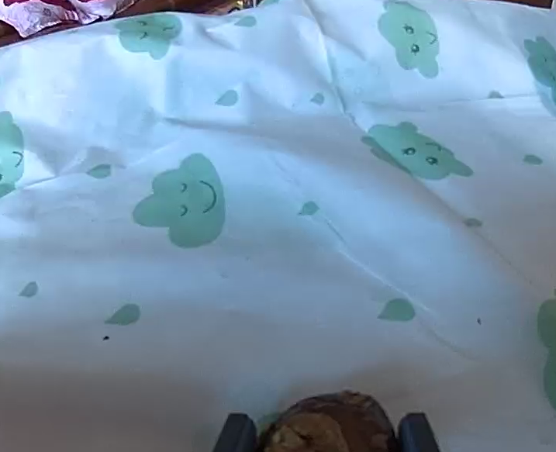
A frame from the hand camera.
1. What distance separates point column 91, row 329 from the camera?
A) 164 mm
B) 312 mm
A)
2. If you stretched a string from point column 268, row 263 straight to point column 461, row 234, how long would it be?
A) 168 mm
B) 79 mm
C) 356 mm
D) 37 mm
B)
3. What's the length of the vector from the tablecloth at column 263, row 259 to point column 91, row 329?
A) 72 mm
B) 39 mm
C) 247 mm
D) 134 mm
A)
